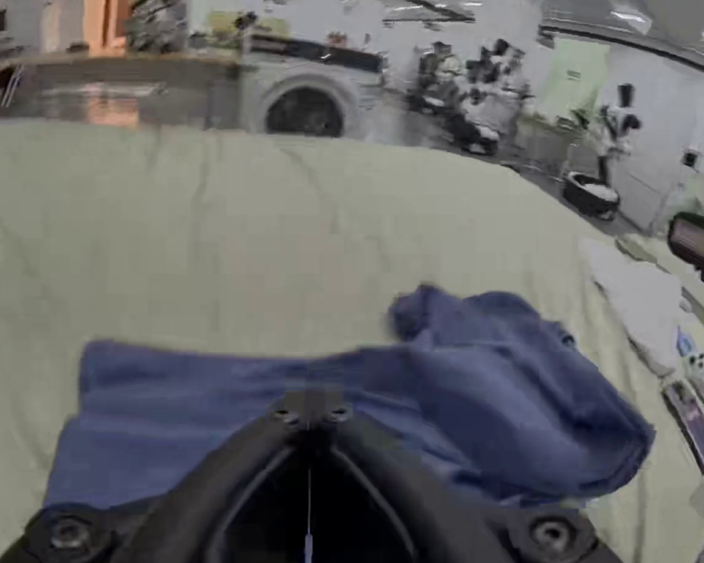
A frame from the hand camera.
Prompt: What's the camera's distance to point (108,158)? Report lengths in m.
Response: 0.517m

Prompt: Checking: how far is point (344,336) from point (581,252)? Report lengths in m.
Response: 0.637m

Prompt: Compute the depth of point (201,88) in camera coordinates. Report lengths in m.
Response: 1.155m

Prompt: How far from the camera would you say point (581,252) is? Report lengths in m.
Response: 0.687m

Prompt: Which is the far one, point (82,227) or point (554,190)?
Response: point (554,190)

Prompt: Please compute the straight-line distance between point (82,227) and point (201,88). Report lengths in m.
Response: 1.102m

